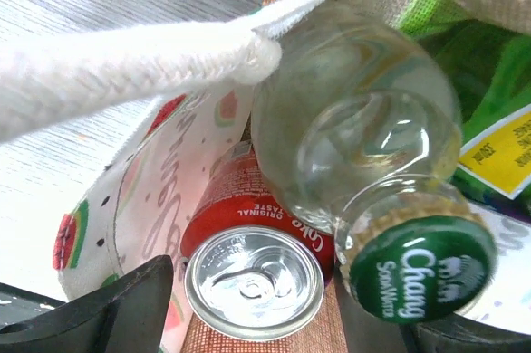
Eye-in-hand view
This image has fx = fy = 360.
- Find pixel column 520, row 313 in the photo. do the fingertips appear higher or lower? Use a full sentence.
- In the photo, the fingertips appear higher than pixel column 520, row 313.
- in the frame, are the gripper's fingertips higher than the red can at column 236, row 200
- No.
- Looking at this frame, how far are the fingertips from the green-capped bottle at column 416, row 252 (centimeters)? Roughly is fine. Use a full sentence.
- The green-capped bottle at column 416, row 252 sits 9 cm from the gripper's fingertips.
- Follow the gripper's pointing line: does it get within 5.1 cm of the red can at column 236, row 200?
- Yes.
